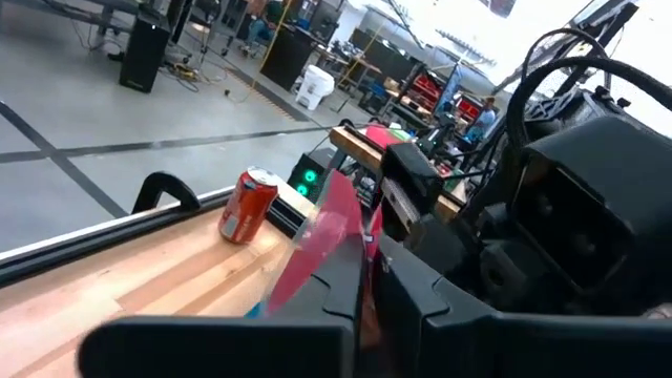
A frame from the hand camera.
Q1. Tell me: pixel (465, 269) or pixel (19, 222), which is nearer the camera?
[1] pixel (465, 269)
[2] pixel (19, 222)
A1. 1

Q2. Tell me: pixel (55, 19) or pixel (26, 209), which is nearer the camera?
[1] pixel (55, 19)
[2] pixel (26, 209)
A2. 2

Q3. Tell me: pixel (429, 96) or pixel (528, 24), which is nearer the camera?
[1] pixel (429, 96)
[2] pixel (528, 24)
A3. 1

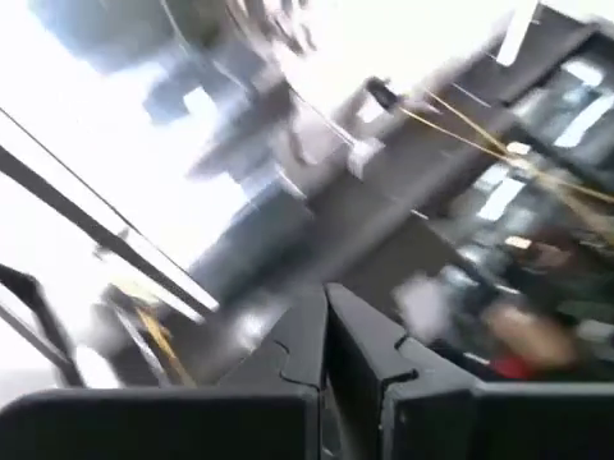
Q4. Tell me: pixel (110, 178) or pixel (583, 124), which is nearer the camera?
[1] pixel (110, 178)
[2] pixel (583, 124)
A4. 1

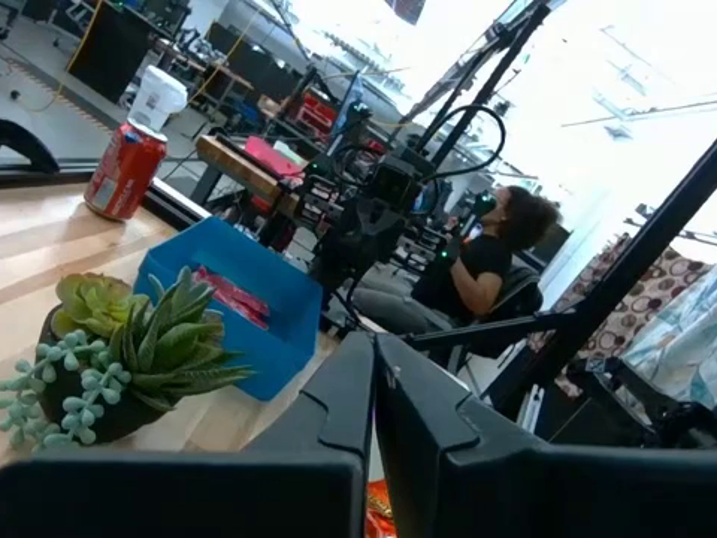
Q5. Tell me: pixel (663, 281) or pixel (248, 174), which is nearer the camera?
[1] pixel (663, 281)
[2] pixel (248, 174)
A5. 2

